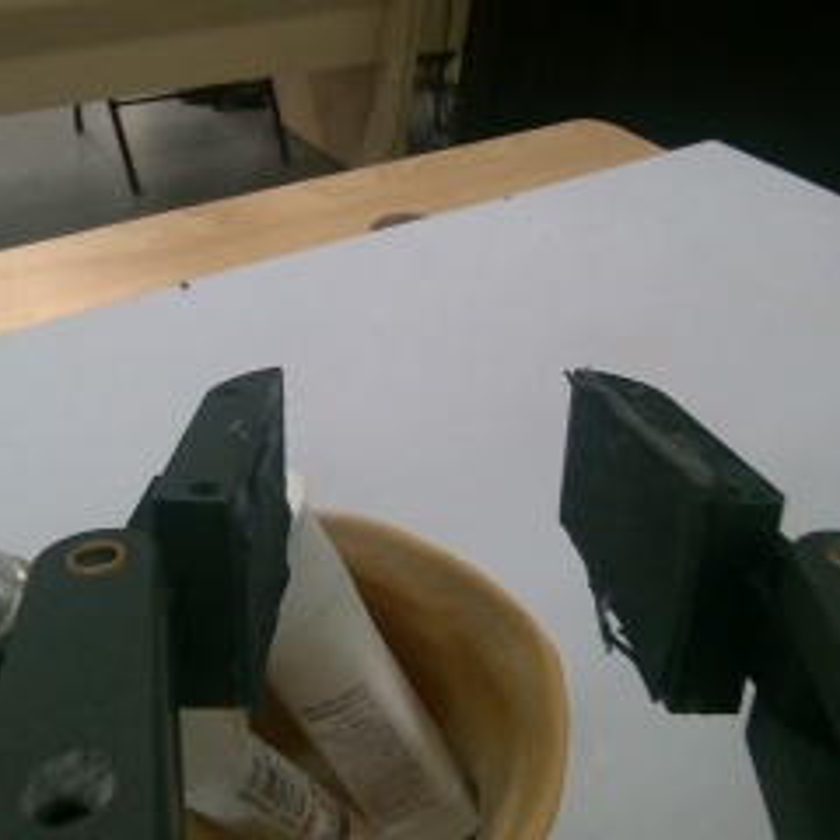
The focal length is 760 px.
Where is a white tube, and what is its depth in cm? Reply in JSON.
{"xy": [337, 677], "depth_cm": 13.4}
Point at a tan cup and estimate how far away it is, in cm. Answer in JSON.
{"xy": [477, 656], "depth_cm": 14.6}
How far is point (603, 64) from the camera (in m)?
1.22
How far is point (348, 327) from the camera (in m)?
0.33
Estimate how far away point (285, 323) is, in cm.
32.9
